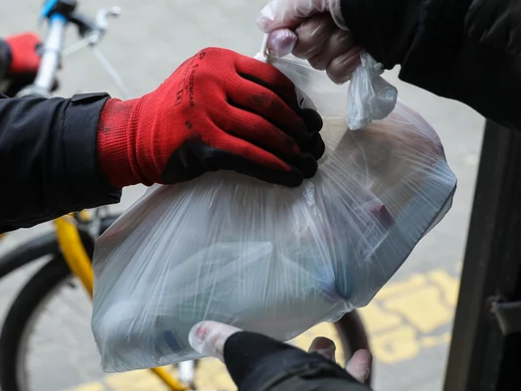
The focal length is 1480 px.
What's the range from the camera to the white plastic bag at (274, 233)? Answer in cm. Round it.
about 127 cm
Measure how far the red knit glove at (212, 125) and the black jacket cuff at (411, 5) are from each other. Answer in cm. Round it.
about 23 cm
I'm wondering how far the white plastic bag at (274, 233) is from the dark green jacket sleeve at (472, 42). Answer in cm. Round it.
about 24 cm
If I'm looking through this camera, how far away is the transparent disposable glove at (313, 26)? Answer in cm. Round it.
about 131 cm
